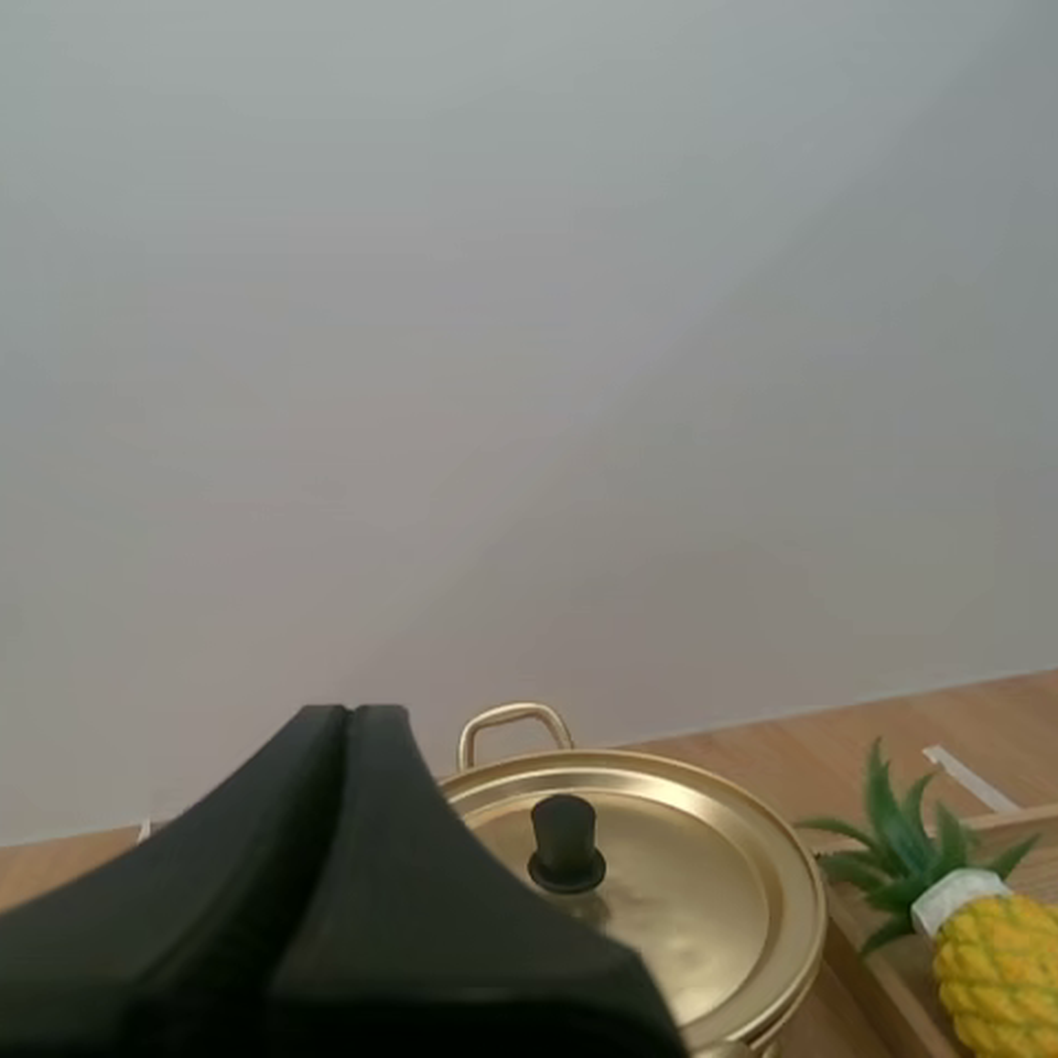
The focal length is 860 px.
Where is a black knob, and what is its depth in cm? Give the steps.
Pixel: (565, 865)
Endpoints: (566, 796), (566, 893)
Span in pixels = 893 - 796 = 97 px
Real span ≈ 3.3 cm
Distance = focal length · real span / span in pixels = 860 · 3.3 / 97 = 29.3 cm
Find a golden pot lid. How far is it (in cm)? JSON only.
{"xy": [706, 882], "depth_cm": 30.3}
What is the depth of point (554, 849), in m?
0.300
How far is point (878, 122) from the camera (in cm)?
44.4
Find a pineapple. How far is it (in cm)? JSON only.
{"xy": [1034, 981], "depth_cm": 25.4}
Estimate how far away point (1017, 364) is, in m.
0.488
